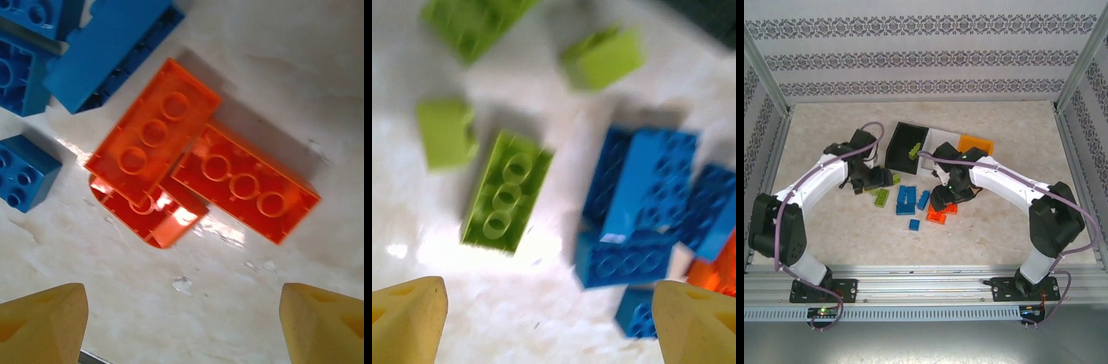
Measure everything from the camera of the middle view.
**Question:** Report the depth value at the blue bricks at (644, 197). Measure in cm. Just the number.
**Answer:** 19

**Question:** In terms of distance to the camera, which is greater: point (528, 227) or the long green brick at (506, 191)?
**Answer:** point (528, 227)

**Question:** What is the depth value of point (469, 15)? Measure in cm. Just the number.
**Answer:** 14

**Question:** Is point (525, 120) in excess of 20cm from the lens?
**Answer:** no

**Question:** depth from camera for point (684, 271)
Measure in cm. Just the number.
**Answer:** 25

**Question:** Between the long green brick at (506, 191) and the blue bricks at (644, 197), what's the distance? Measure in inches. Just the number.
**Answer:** 3

